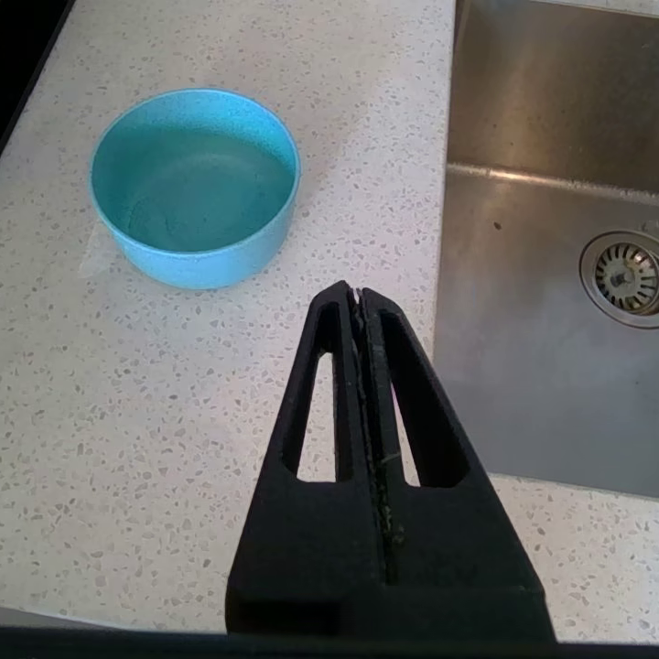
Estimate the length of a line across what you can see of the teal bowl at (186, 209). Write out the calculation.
Real size ≈ 11.1 cm
Endpoints: (171, 284), (213, 89)
Size in pixels = √((213 - 171)² + (284 - 89)²) = 199 px
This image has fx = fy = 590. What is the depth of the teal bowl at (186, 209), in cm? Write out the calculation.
Distance = focal length × real size / size in pixels = 590 × 11.1 / 199 = 32.9 cm
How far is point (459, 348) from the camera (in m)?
0.45
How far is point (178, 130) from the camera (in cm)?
33.6
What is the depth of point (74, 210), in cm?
35.4
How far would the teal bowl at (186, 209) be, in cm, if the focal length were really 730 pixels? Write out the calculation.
Distance = focal length × real size / size in pixels = 730 × 11.1 / 199 = 40.7 cm
